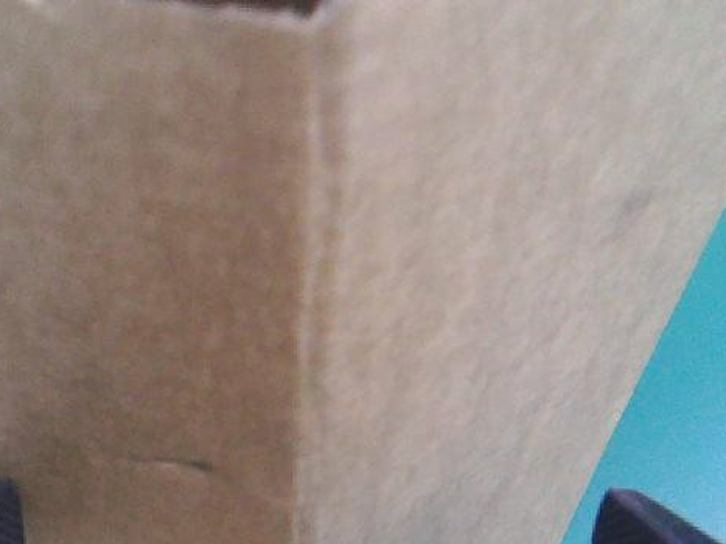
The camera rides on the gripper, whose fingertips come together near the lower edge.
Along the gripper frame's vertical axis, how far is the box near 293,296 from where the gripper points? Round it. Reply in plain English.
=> Around 5 centimetres up, I think.
